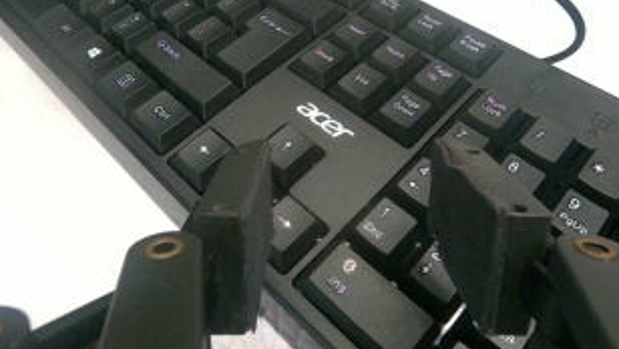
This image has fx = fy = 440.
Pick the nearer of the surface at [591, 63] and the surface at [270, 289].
the surface at [270, 289]
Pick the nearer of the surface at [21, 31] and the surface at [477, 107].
the surface at [477, 107]
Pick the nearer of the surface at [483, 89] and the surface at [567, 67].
the surface at [483, 89]
